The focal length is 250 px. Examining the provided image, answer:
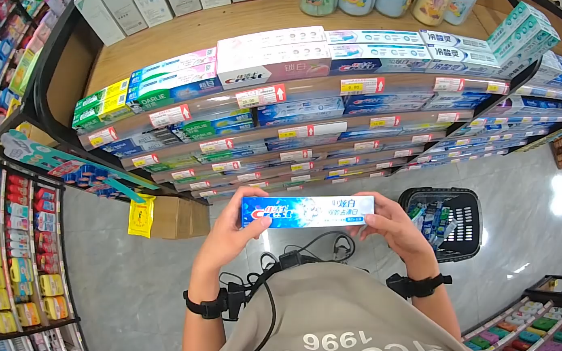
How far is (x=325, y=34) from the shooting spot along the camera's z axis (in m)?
0.414

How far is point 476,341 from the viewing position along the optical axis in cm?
99.8

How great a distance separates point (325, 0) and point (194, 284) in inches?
23.57

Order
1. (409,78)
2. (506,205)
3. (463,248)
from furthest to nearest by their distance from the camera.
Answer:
(506,205), (463,248), (409,78)

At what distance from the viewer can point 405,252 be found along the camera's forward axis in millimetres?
389

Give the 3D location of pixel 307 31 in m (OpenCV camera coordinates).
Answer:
(0.038, -0.272, 0.412)

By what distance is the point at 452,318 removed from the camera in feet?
1.086

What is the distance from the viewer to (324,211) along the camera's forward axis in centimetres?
38.8

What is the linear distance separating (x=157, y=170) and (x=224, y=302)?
1.952ft

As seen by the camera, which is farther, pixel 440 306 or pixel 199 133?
pixel 199 133

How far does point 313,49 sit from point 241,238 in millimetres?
339

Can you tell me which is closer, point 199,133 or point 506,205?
point 199,133

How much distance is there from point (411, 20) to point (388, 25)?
8.4cm

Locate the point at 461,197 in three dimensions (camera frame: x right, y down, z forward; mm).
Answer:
(1040, 134, 1172)

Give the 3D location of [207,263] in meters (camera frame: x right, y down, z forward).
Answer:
(-0.119, 0.135, 0.364)

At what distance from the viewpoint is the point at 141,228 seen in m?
1.114

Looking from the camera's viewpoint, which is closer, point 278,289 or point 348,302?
point 348,302

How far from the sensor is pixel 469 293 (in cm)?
129.2

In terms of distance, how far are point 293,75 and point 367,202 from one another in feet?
0.866

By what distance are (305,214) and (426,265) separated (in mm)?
236

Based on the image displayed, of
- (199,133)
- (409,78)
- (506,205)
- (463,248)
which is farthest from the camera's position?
(506,205)

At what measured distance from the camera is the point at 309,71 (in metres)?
0.429

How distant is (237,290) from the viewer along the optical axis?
1.351ft
